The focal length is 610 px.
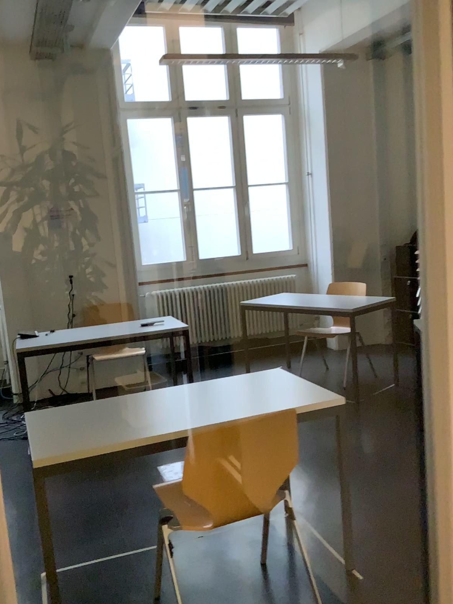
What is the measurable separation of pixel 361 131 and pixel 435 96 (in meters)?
0.35

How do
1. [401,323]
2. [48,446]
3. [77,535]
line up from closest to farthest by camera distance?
[401,323], [48,446], [77,535]

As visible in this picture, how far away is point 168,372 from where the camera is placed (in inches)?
187

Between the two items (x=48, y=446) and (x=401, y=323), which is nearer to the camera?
(x=401, y=323)

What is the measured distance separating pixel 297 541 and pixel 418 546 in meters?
0.98

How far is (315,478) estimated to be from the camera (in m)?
2.28

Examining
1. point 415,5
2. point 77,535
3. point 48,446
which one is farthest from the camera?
point 77,535

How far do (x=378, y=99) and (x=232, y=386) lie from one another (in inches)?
56.6

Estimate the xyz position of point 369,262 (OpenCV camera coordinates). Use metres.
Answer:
(0.41, -0.11, 1.77)

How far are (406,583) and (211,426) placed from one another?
0.73m

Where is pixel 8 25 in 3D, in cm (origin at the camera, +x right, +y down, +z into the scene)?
(-153, -194, 425)

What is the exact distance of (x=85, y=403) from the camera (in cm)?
254

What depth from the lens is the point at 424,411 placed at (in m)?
1.54

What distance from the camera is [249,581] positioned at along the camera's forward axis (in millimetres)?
2460

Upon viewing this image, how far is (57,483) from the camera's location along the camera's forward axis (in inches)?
136

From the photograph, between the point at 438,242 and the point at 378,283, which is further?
the point at 378,283

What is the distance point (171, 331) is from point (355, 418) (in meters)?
2.58

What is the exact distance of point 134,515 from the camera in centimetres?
304

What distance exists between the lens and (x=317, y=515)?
2309 mm

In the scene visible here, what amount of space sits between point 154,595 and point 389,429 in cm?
126

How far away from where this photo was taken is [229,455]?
1979 mm

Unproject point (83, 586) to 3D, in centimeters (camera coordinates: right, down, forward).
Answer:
(-59, 116, 248)
